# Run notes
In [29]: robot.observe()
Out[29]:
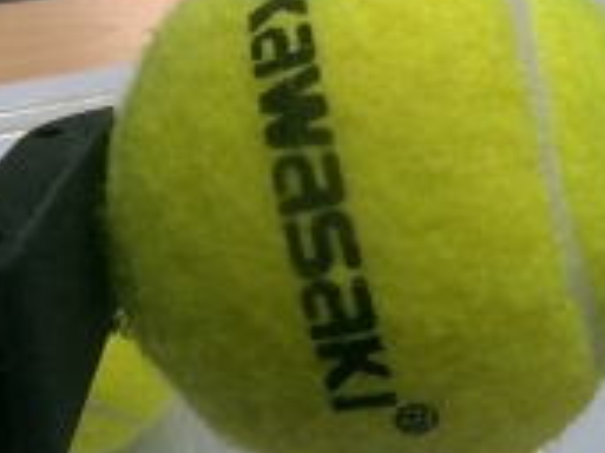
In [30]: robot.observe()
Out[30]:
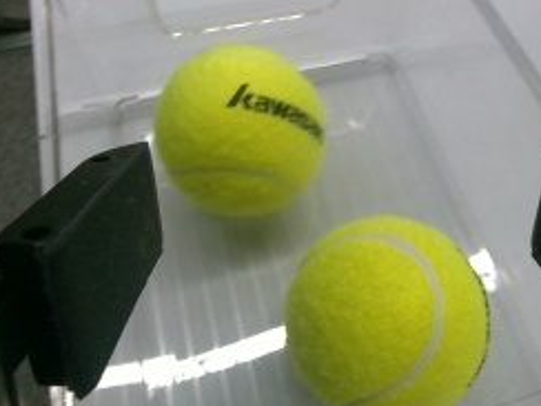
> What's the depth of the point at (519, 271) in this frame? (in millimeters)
196 millimeters
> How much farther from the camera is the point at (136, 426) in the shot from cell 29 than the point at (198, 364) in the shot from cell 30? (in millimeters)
41 millimeters
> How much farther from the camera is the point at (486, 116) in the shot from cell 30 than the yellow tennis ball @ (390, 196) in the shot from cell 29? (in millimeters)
161 millimeters
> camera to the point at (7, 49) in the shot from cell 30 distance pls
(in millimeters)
1203 millimeters
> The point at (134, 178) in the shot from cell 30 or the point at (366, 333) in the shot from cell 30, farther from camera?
the point at (366, 333) in the shot from cell 30
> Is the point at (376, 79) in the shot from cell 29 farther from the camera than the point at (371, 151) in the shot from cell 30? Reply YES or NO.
NO
